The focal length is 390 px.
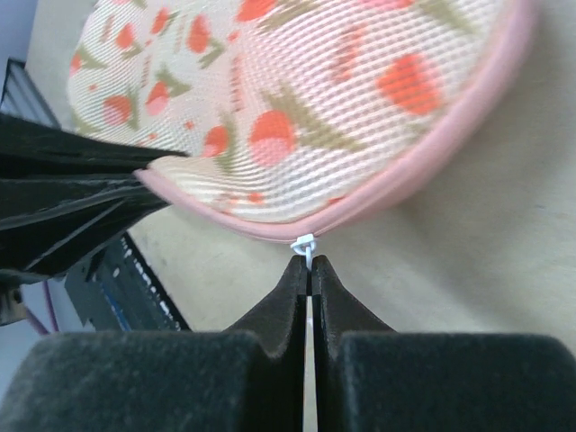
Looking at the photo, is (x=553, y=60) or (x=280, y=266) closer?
(x=553, y=60)

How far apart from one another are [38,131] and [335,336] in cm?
13.7

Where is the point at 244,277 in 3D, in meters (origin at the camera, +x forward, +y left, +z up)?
(0.275, 0.030, -0.043)

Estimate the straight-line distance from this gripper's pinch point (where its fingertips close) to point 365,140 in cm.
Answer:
5.0

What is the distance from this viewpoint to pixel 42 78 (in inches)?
20.97

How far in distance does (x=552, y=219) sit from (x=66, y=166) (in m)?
0.19

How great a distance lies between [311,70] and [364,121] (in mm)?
35

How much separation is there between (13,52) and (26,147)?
0.59 metres

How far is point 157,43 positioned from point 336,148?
133 mm

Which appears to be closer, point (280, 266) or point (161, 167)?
point (161, 167)

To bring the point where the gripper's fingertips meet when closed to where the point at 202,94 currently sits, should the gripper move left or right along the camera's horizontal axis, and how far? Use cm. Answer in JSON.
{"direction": "left", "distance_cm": 4.9}

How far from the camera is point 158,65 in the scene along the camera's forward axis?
20.7 centimetres

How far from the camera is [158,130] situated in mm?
194

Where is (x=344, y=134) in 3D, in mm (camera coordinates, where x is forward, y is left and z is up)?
(138, -20, 29)

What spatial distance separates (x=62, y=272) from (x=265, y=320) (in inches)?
5.58

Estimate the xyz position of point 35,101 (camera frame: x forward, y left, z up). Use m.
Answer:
(0.535, 0.334, 0.152)

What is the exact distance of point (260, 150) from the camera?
155 mm

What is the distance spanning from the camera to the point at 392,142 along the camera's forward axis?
0.423ft

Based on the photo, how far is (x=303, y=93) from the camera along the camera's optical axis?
153mm

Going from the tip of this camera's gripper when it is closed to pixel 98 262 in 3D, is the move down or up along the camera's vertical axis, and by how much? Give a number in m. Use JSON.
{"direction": "down", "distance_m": 0.030}

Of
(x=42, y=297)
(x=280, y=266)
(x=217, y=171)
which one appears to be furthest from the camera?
(x=42, y=297)

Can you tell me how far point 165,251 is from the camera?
1.120 ft

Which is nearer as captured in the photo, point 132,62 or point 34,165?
point 34,165

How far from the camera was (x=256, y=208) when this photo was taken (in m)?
0.14

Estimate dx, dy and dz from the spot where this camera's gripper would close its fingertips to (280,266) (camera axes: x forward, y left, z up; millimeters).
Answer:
(103, 13, -15)

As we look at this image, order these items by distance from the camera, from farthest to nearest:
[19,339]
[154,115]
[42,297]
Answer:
1. [19,339]
2. [42,297]
3. [154,115]

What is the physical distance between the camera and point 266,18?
0.18 m
